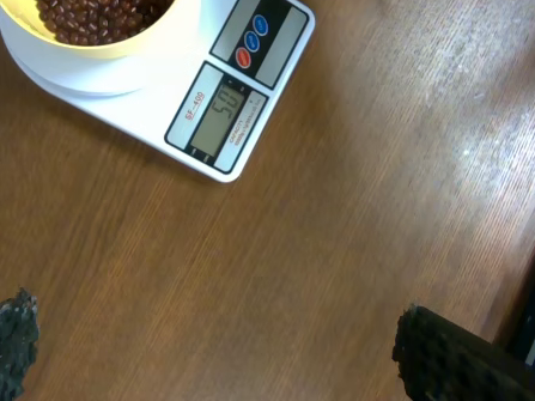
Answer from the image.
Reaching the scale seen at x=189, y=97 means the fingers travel 1.0 inches to the left, 0.2 inches up and 8.4 inches forward.
